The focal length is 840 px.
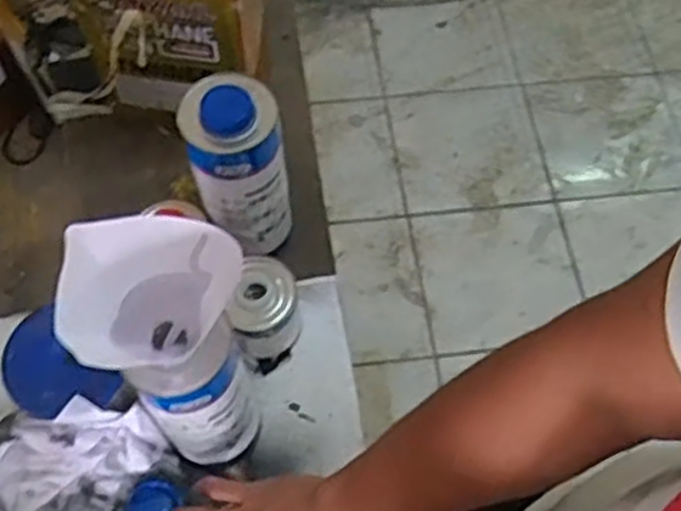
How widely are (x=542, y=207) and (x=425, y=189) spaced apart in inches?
9.32

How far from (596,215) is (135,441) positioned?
4.068 feet

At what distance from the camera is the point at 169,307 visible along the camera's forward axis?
1.913 feet

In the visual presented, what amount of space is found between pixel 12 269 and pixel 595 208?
1211 mm

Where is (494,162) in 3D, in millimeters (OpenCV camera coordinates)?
(318, -193, 1759)

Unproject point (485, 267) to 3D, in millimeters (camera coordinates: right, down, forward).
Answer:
(276, 22, 1616)

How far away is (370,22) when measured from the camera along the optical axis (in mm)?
1981

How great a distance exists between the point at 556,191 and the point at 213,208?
1.117 metres

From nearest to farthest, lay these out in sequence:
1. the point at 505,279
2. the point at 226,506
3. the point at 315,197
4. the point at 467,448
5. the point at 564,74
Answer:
the point at 467,448
the point at 226,506
the point at 315,197
the point at 505,279
the point at 564,74

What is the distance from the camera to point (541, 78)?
6.179ft

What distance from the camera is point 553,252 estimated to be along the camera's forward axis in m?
1.646

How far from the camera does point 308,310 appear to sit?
2.663 feet

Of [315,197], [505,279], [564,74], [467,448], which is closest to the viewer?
[467,448]

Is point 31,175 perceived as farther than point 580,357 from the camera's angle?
Yes

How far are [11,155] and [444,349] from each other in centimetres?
88.4

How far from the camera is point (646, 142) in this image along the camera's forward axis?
1797 millimetres

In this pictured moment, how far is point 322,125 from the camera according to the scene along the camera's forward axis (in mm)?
1766

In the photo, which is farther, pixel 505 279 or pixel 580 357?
pixel 505 279

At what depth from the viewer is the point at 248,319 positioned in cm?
73.9

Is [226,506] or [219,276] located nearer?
[219,276]

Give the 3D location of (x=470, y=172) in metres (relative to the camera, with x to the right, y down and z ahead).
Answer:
(0.265, -0.171, 1.742)

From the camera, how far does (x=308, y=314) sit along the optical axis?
2.658 ft

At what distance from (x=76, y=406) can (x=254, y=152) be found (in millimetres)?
254
